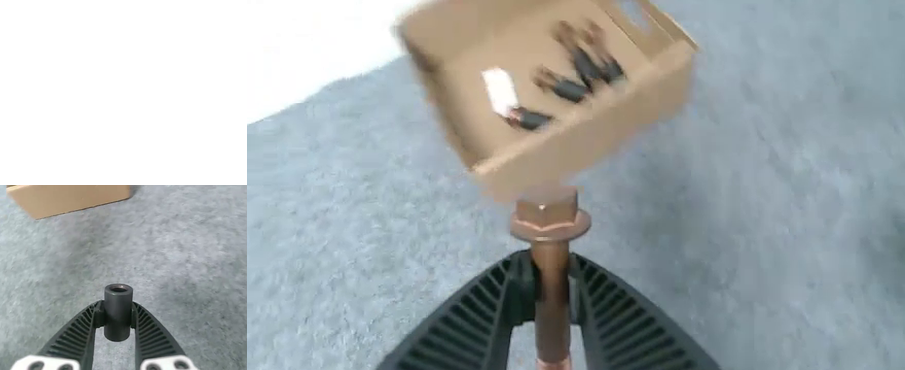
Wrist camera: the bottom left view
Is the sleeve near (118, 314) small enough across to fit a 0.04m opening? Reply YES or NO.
YES
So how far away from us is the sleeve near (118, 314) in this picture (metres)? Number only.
0.12
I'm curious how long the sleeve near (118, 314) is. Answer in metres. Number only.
0.04
